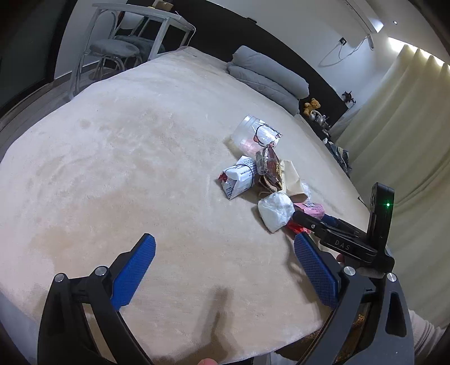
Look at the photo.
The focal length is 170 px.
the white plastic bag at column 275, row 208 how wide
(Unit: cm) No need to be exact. It measures about 5 centimetres.
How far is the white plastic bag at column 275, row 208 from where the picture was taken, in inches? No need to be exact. Roughly 9 inches from the viewpoint.
